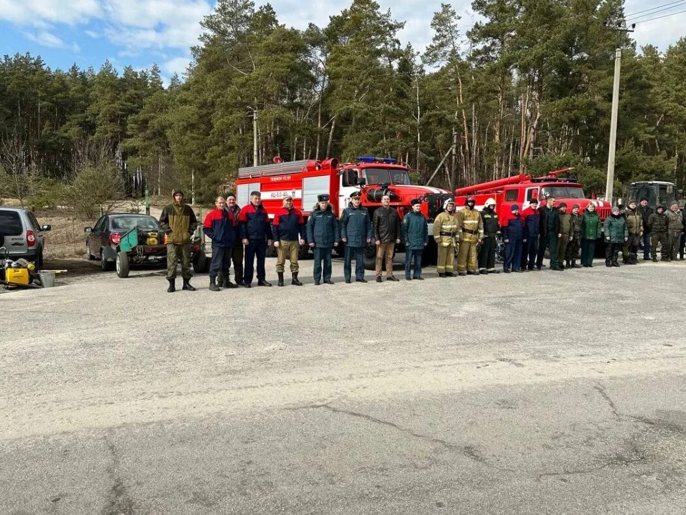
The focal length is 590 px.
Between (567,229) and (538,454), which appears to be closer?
(538,454)

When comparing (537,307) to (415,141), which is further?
(415,141)

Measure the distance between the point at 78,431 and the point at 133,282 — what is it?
8.87 meters

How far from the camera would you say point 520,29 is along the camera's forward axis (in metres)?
38.3

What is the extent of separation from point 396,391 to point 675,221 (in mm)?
15415

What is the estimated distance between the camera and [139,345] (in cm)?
667

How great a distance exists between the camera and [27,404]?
4791 millimetres

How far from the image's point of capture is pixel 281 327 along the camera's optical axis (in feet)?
25.0

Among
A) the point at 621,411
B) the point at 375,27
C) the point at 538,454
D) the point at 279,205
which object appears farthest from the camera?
the point at 375,27

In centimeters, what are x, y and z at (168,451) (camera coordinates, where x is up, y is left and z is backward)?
(-127, 114, -388)

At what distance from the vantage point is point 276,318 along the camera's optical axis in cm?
824

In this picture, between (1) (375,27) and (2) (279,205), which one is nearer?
(2) (279,205)

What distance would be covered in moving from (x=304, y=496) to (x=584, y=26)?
39.8 metres

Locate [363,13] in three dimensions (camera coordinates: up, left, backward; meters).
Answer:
(18.31, -1.53, -44.08)

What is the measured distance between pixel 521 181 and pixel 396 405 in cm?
1659

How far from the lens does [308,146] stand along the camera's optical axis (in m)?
51.1

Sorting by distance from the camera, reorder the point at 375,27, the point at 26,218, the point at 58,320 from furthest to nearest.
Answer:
the point at 375,27
the point at 26,218
the point at 58,320

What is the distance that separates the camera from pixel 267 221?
1162 cm

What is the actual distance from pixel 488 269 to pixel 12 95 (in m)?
83.8

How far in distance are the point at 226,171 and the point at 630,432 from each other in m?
42.8

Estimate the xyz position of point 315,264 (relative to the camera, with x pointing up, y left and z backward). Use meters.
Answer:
(-0.14, 0.55, -11.73)

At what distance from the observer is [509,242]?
14.3 metres

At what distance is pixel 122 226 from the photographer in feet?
50.8
